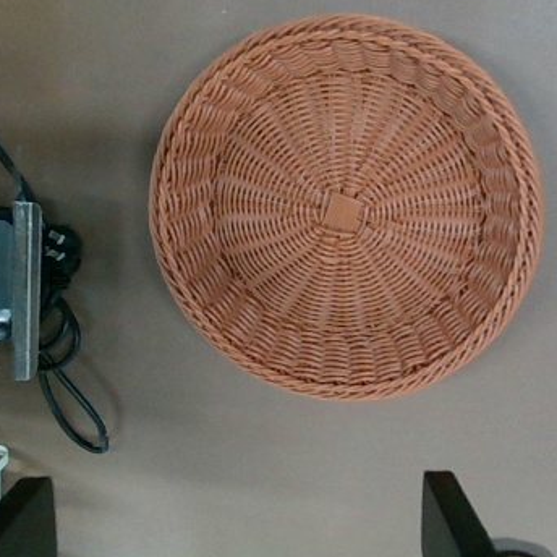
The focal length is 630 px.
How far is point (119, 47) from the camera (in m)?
0.496
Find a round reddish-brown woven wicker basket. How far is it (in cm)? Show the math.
Location: (345, 190)
Edge pixels: (149, 207), (541, 207)
Size in pixels = 541 - 149 = 392 px
Actual size: about 28.8 cm
Distance from the camera = focal length * actual size / size in pixels = 630 * 28.8 / 392 = 46.3 cm
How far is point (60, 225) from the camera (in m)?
0.541
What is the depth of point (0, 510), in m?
0.124
